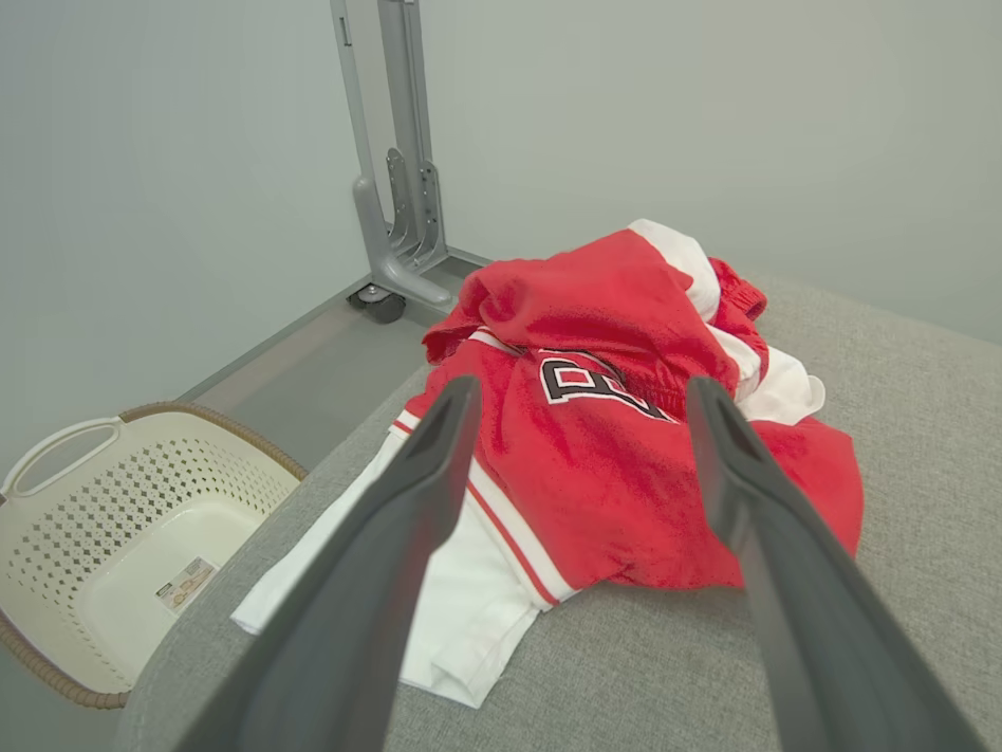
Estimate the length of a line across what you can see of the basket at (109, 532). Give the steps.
Real size ≈ 25.0 cm
Opposite edges: (13, 654), (206, 410)
Size in the image = √((206 - 13)² + (654 - 410)²) = 311 px
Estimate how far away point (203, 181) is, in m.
0.538
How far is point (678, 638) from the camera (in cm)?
21.0
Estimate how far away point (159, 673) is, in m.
0.191
